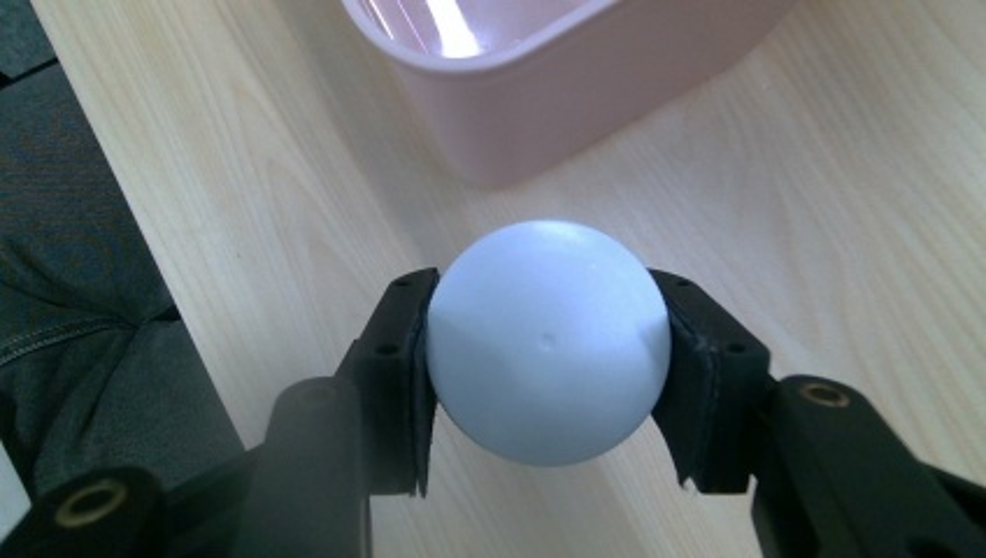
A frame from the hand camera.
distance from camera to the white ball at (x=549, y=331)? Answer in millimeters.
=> 82 mm
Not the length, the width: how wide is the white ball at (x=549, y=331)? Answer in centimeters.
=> 4.1 cm
